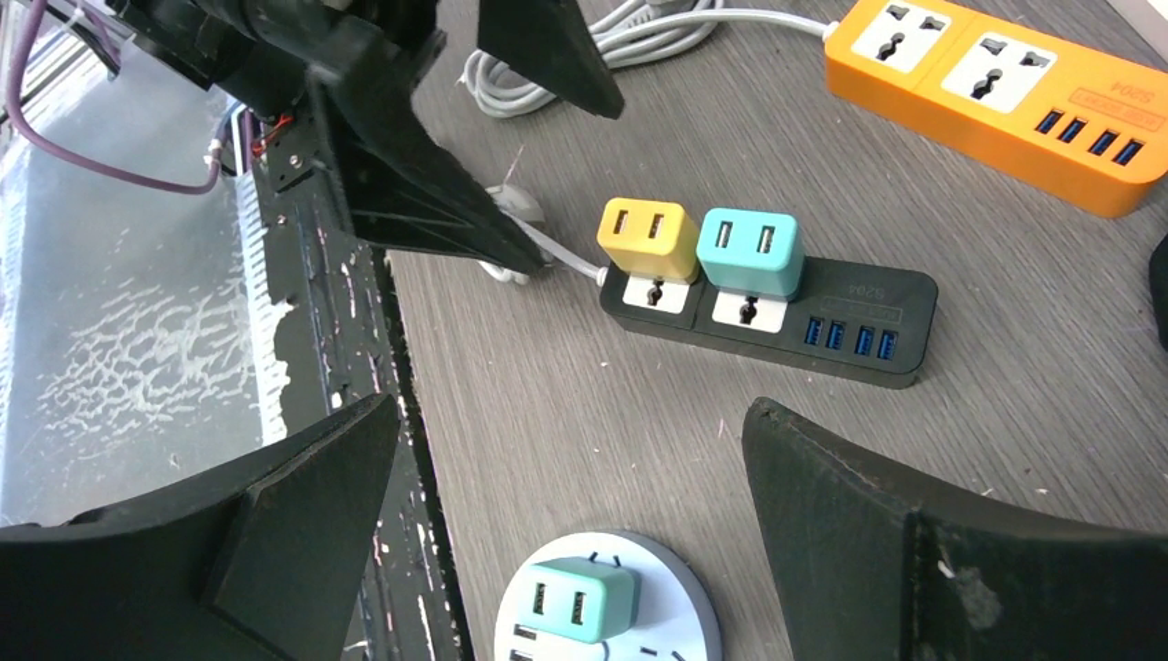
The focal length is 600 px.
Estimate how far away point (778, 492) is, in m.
0.123
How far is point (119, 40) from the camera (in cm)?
73.0
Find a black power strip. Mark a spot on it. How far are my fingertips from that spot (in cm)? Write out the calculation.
Where the fingertips would meet: at (564, 410), depth ~ 14.9 cm
Black power strip: at (849, 331), depth ~ 26.9 cm
Forward = object depth - fingertip depth = 26.9 - 14.9 = 12.0 cm
Right of the fingertips ~ 12.6 cm
Down from the fingertips ~ -2.1 cm
Distance = sqrt(forward**2 + right**2 + down**2) = sqrt(12.0**2 + 12.6**2 + (-2.1)**2) = 17.5 cm
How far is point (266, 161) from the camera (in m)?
0.526
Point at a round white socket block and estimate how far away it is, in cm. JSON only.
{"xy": [675, 632], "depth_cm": 26.4}
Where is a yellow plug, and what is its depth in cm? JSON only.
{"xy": [646, 234], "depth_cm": 27.3}
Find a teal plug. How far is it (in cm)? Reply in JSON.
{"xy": [752, 255], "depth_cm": 24.9}
